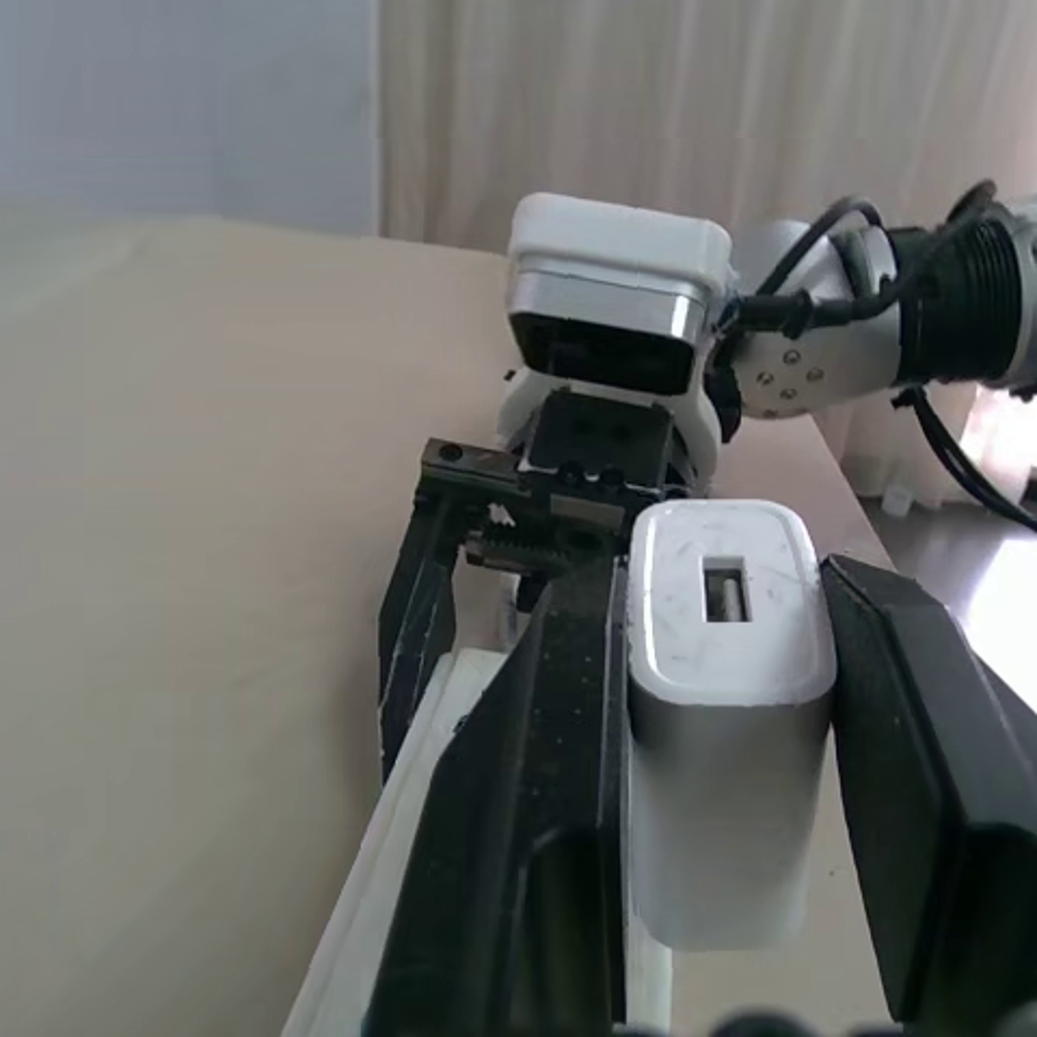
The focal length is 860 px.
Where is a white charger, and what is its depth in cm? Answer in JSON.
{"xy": [724, 748], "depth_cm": 8.6}
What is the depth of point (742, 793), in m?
0.090
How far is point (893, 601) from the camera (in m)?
0.083
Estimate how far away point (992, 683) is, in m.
0.071
